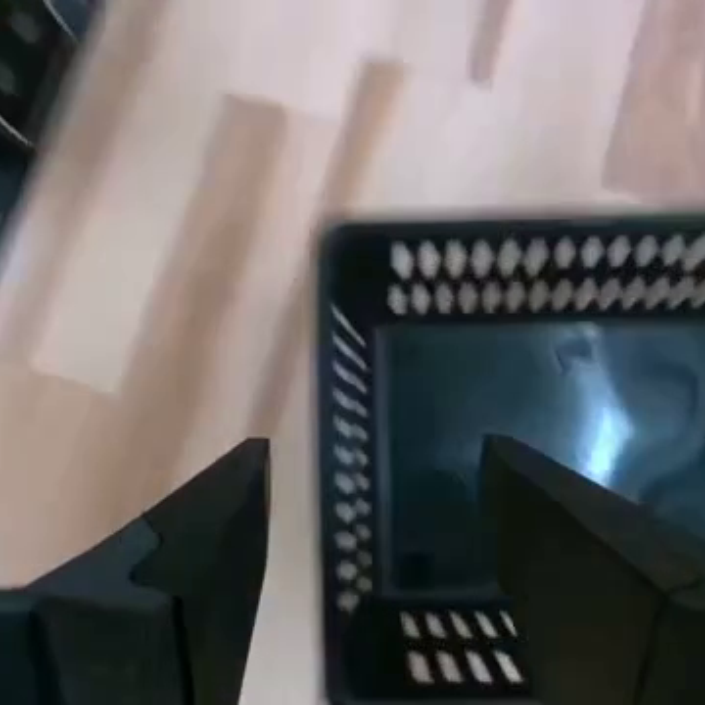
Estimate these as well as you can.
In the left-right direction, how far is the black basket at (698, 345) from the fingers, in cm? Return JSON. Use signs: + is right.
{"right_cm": 11.5}
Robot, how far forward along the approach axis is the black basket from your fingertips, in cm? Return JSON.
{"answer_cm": 9.8}
